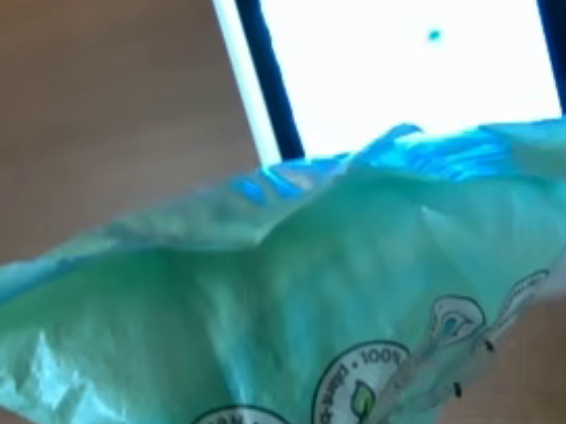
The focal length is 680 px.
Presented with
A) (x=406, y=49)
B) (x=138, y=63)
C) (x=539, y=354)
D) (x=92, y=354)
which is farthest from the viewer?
(x=138, y=63)

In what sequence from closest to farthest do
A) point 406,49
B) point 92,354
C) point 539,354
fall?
point 92,354
point 406,49
point 539,354

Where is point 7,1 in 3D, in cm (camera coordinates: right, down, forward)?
(-13.3, -10.2, 33.4)

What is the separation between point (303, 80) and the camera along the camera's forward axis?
172mm

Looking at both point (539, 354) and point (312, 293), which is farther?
point (539, 354)

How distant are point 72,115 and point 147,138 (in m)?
0.044

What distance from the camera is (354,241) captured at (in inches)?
3.00

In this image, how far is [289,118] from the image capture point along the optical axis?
17.6 cm

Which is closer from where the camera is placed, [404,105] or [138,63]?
[404,105]

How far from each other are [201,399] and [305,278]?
0.017 m

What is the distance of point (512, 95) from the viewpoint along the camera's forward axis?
0.152 meters

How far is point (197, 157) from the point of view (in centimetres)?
27.5

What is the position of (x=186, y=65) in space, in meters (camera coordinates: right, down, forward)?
(-0.039, -0.060, 0.282)

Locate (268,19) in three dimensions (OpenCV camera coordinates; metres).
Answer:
(-0.003, -0.049, 0.173)

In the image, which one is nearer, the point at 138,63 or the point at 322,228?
the point at 322,228

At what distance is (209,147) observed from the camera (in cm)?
27.3

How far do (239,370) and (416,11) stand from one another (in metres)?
0.114

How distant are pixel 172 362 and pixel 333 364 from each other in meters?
0.017

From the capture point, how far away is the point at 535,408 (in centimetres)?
20.8

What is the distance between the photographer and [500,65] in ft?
0.499

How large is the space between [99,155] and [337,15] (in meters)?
0.164

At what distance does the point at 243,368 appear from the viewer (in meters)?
0.068
